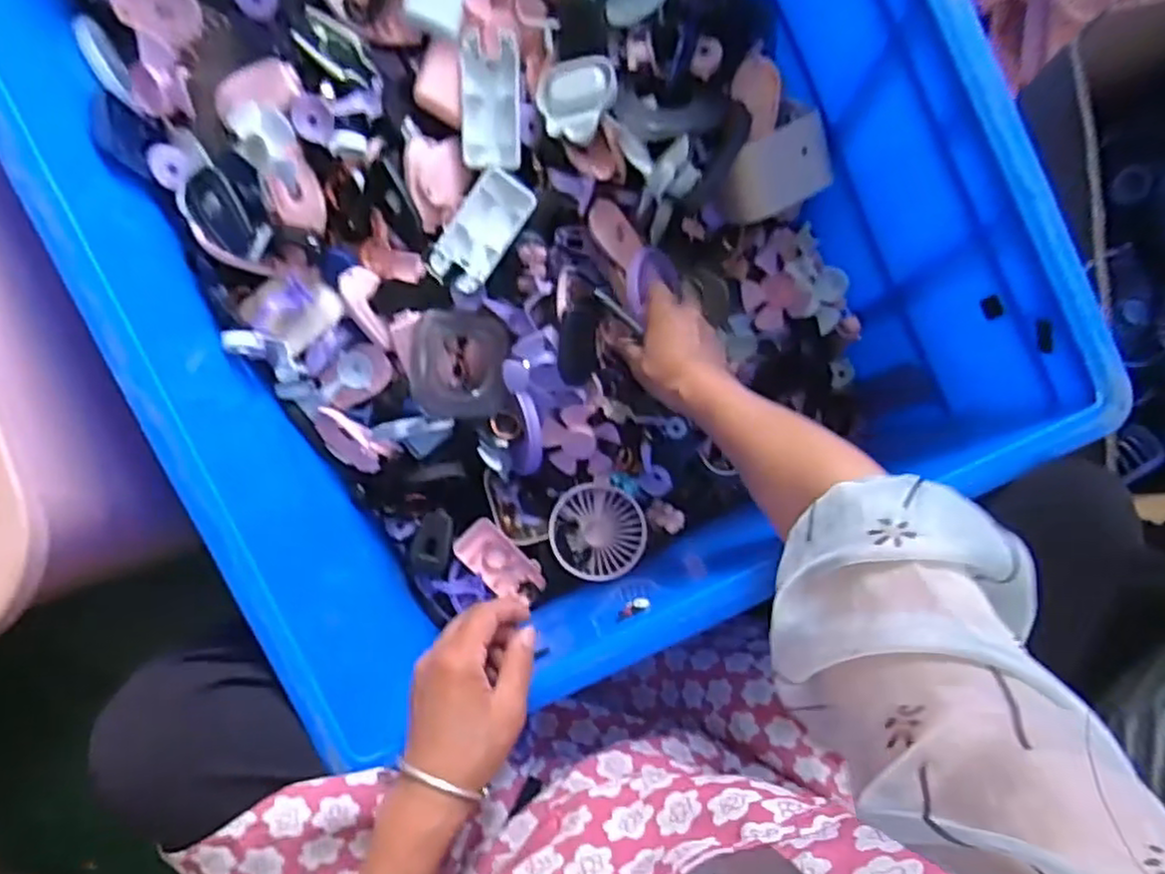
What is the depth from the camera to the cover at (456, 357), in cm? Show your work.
Edge pixels: (458, 308), (458, 420)
Real span parallel to the image plane: about 9.6 cm
Span in pixels = 420 - 308 = 112 px
Focal length: about 710 px
Distance = focal length * real span / span in pixels = 710 * 9.6 / 112 = 60.9 cm
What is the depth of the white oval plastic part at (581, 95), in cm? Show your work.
Edge pixels: (584, 56), (584, 146)
Real span parallel to the image plane: about 7.0 cm
Span in pixels = 146 - 56 = 90 px
Distance = focal length * real span / span in pixels = 710 * 7.0 / 90 = 55.2 cm
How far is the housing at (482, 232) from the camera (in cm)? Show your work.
Edge pixels: (513, 174), (440, 279)
Real span parallel to the image plane: about 10.2 cm
Span in pixels = sqrt((513 - 440)^2 + (279 - 174)^2) = 128 px
Distance = focal length * real span / span in pixels = 710 * 10.2 / 128 = 56.6 cm
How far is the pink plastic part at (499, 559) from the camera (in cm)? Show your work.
Edge pixels: (465, 531), (534, 597)
Real span parallel to the image plane: about 9.2 cm
Span in pixels = sqrt((534 - 465)^2 + (597 - 531)^2) = 95 px
Distance = focal length * real span / span in pixels = 710 * 9.2 / 95 = 68.8 cm
